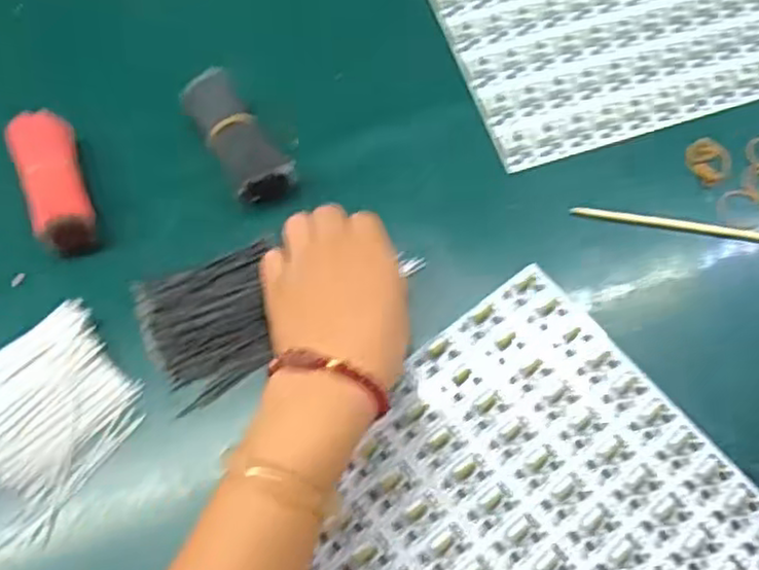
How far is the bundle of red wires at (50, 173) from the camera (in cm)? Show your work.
Edge pixels: (33, 111), (71, 255)
Actual size: about 9.6 cm
Size in the image = sqrt((71 - 33)^2 + (255 - 111)^2) = 149 px
Focal length: about 710 px
Distance from the camera = focal length * actual size / size in the image = 710 * 9.6 / 149 = 45.7 cm
